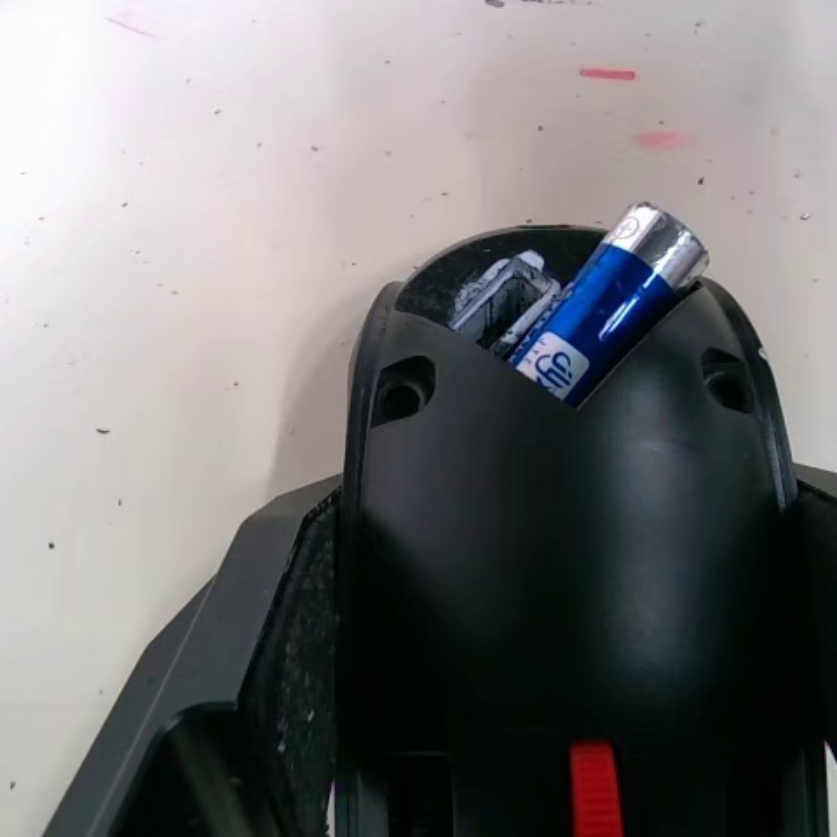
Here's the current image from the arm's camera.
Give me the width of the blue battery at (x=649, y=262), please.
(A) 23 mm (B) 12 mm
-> B
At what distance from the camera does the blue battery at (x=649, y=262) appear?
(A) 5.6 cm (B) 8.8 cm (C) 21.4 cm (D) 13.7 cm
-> B
